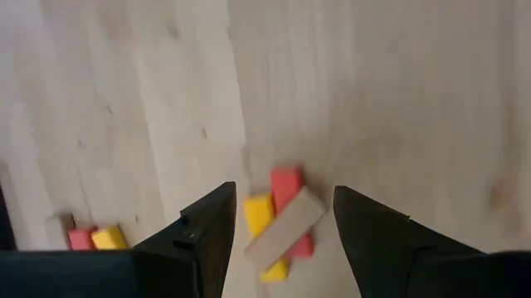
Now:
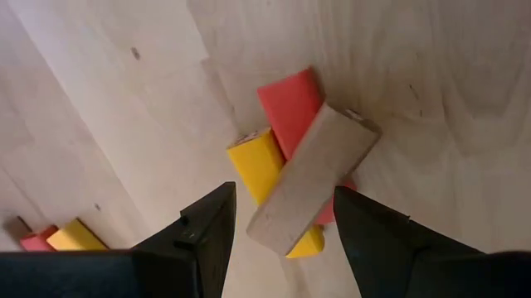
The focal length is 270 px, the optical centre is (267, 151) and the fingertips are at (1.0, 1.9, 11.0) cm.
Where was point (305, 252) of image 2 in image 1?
[276, 276]
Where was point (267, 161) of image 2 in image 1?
[265, 213]
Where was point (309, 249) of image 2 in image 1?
[279, 274]
